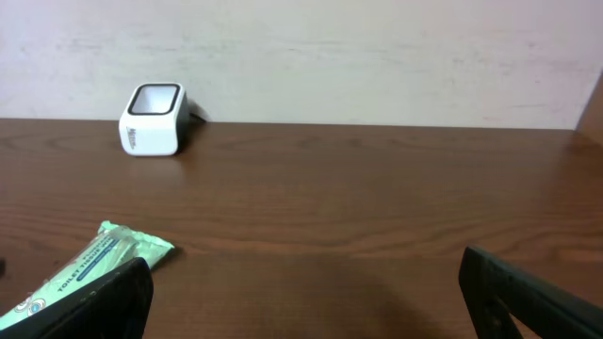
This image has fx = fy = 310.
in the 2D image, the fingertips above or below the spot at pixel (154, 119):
Below.
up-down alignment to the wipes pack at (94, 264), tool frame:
Down by 0.11 m.
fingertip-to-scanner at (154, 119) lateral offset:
Left by 0.22 m.
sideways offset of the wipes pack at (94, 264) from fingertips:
Left by 0.17 m.
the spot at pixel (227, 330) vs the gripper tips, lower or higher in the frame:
Lower.
